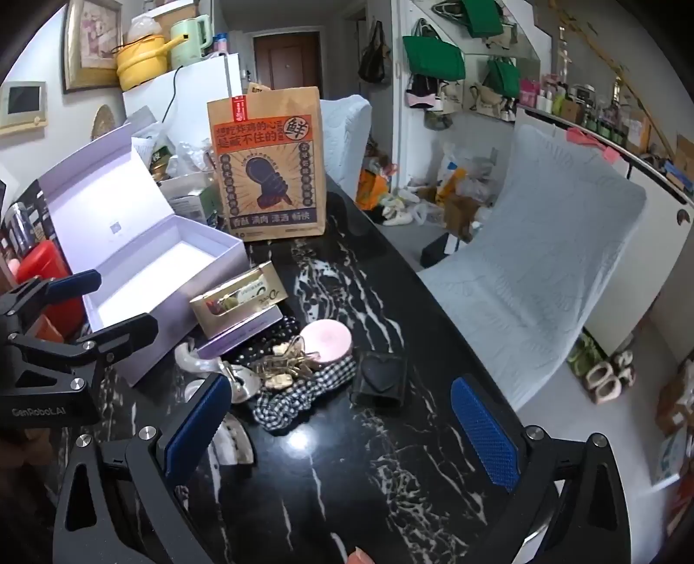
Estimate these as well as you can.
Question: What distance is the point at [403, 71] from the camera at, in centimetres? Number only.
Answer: 133.5

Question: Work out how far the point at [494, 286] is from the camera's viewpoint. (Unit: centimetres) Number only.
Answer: 65.9

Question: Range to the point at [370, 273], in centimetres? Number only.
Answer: 34.6

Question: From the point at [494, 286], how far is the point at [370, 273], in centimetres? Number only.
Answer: 50.0

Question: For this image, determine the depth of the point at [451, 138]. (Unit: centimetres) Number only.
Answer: 178.9

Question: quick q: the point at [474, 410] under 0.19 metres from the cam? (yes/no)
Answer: yes

